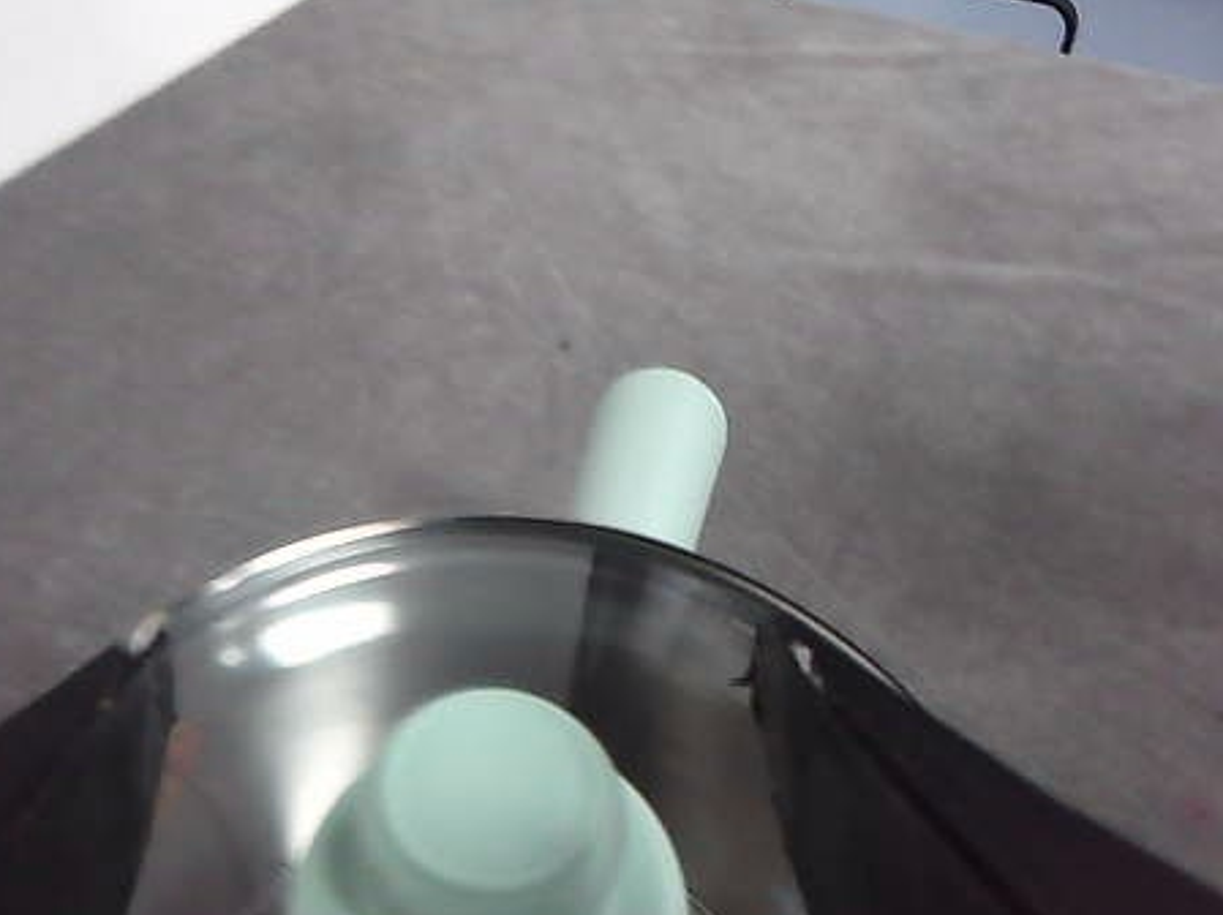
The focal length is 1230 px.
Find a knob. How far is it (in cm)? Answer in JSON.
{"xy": [491, 845], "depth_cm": 14.1}
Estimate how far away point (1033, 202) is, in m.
0.575
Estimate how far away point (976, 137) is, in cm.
62.1
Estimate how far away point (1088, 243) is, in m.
0.549
